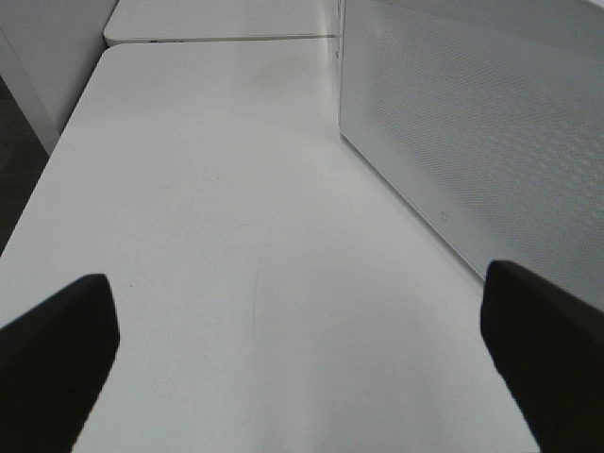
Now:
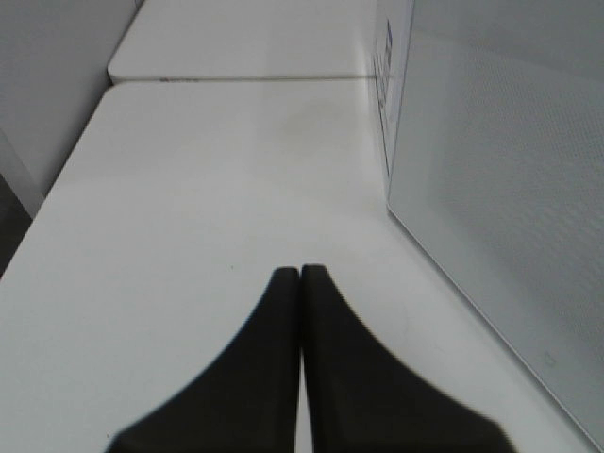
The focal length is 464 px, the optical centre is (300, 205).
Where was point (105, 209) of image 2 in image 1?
[113, 141]
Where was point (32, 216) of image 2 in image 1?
[49, 154]
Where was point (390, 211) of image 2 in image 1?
[342, 135]
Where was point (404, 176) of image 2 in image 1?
[349, 103]
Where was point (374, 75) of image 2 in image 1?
[333, 34]
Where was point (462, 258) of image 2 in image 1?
[390, 158]
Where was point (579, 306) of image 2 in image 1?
[456, 170]
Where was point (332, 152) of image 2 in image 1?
[297, 94]
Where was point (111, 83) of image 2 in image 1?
[107, 45]
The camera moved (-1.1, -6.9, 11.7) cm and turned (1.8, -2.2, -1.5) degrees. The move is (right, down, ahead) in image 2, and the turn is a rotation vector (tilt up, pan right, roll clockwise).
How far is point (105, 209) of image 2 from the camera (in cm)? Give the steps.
In image 1: (113, 141)
Lens distortion: small
With the camera's turn undone = (113, 141) rotated by (-1.8, 2.2, 1.5) degrees = (136, 152)
Parallax in y = 152 − 209 = -57 px
Pixels from centre = 152 − 205 = -53 px
Depth = (focal length × move down − pixels from centre × move ahead) ÷ parallax = (464 × (-6.9) − (-53) × 11.7) ÷ (-57) = (-3201.6 − (-620.1)) ÷ (-57) = -2581.5 ÷ (-57) = 45.3 cm
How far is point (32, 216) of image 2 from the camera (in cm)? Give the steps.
In image 1: (49, 154)
Lens distortion: small
With the camera's turn undone = (49, 154) rotated by (-1.8, 2.2, 1.5) degrees = (73, 163)
Parallax in y = 163 − 216 = -53 px
Pixels from centre = 163 − 205 = -42 px
Depth = (focal length × move down − pixels from centre × move ahead) ÷ parallax = (464 × (-6.9) − (-42) × 11.7) ÷ (-53) = (-3201.6 − (-491.4)) ÷ (-53) = -2710.2 ÷ (-53) = 51.1 cm
